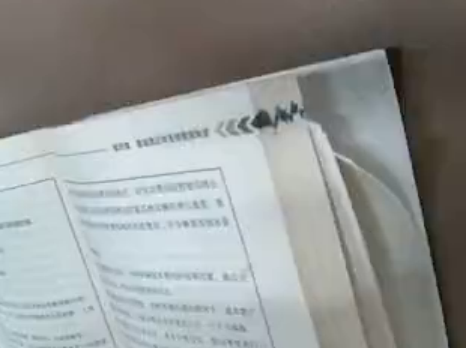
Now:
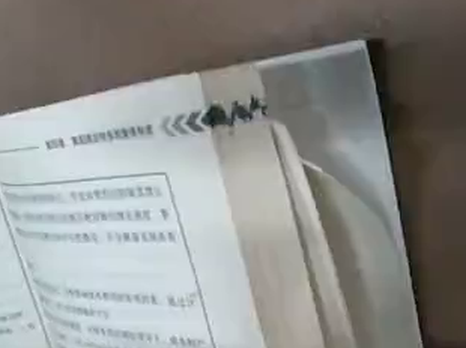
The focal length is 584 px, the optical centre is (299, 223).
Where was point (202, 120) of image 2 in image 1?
[251, 123]
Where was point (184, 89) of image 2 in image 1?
[234, 97]
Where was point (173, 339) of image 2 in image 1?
[228, 310]
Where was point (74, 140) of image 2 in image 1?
[138, 143]
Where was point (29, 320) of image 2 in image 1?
[89, 303]
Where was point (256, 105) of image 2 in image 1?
[295, 109]
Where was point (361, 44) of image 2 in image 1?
[381, 52]
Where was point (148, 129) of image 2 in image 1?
[204, 132]
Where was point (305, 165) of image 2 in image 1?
[338, 158]
